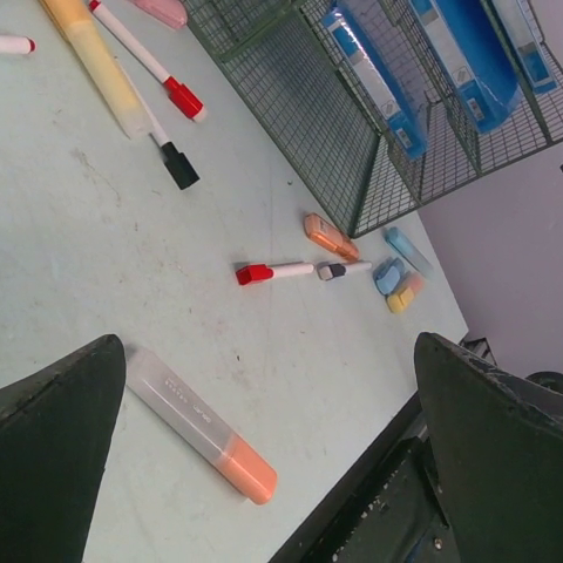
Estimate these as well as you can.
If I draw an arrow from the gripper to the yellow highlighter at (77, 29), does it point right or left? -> left
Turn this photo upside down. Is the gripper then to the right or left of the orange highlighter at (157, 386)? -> left
